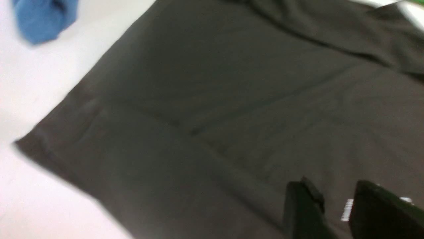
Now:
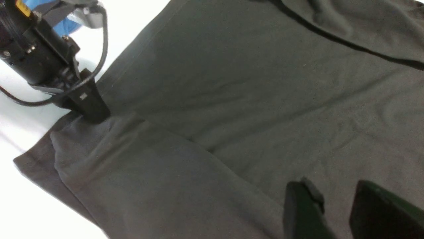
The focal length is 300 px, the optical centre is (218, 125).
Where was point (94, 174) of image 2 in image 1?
[86, 156]
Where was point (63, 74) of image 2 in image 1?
moved
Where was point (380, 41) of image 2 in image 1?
[341, 38]
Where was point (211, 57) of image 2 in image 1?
[193, 52]
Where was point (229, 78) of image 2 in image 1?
[209, 70]
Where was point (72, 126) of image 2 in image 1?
[62, 113]
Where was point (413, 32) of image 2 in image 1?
[369, 30]
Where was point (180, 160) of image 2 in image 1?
[166, 142]
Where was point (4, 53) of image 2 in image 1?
moved
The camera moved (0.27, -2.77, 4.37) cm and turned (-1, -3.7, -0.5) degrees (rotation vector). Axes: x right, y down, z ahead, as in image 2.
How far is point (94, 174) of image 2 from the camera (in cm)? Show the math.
Same point in image 1: (86, 156)
Lens distortion: small
Without the rotation = (86, 156) rotated by (1, 3.7, 0.5) degrees = (108, 149)
Disparity in y = 149 - 174 = -25 px
Pixels from centre = 149 - 125 = 24 px
Depth = (focal length · move down - pixels from centre · move ahead) / disparity = (300 · (-2.77) - 24 · 4.37) / (-25) = (-831 - 104.88) / (-25) = -935.88 / (-25) = 37.4 cm
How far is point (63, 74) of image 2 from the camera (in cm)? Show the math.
Same point in image 1: it moved, so can't triangulate
Estimated depth ≈ 33.6 cm
